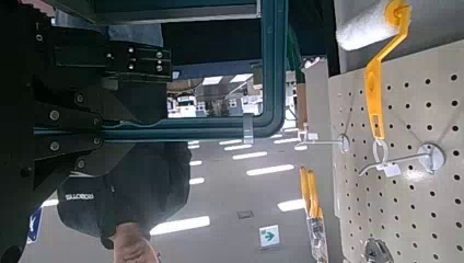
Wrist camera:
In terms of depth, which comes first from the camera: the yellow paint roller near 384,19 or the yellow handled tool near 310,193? the yellow paint roller
